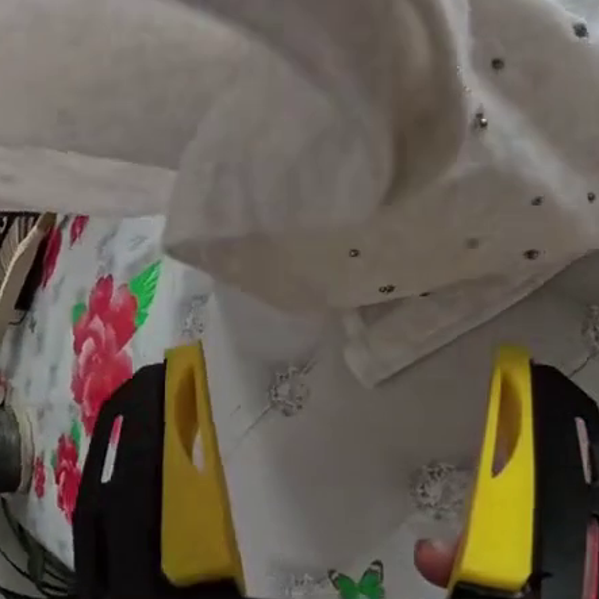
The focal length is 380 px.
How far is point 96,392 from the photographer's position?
1.397 feet

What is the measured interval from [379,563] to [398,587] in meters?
0.018

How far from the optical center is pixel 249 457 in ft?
0.821

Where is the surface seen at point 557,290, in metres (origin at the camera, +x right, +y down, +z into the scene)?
(0.124, -0.008, 0.159)

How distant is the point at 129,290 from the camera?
409 millimetres

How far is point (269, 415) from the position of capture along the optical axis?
247 millimetres

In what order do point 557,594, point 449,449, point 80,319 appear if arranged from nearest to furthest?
point 557,594
point 449,449
point 80,319

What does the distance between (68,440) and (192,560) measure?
0.547 m

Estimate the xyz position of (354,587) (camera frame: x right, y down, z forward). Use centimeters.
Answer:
(3.1, 16.7, 18.1)

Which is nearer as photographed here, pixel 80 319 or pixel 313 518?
pixel 313 518

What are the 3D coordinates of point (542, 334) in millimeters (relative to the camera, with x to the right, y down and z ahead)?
(116, 14, 159)

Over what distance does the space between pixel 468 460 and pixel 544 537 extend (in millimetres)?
125

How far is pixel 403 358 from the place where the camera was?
0.199 metres

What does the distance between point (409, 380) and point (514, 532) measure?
0.464 feet

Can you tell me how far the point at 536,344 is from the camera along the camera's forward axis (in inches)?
6.29

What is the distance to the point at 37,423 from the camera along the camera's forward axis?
0.583 meters

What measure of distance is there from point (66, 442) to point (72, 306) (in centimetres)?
20.4

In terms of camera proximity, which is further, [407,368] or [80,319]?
[80,319]

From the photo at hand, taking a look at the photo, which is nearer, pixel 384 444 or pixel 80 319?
pixel 384 444

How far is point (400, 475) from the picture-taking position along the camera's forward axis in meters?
0.184

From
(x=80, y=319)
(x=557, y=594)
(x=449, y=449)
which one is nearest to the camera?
(x=557, y=594)

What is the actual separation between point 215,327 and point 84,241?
1.243 ft

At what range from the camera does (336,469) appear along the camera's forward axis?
0.208 meters
